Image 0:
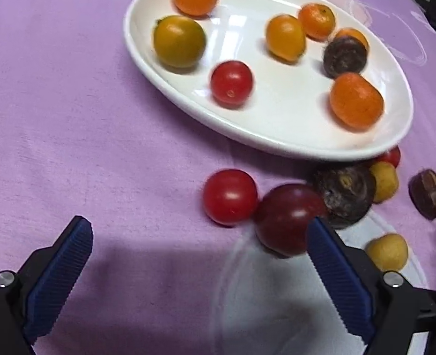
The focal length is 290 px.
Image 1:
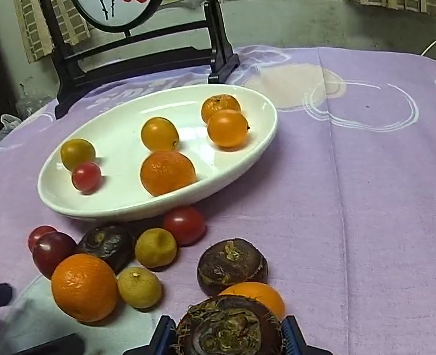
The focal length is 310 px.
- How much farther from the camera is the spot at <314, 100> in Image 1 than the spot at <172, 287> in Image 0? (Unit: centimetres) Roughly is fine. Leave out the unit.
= 23
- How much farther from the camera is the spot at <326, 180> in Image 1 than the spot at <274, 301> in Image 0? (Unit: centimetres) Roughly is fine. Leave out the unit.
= 10
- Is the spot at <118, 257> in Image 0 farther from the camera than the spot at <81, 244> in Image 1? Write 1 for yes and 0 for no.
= 0
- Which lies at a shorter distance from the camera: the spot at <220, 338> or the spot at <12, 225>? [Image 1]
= spot at <220, 338>
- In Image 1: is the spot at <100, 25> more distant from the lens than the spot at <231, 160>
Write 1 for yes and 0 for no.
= 1
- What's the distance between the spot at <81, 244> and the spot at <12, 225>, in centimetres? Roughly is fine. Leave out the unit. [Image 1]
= 15
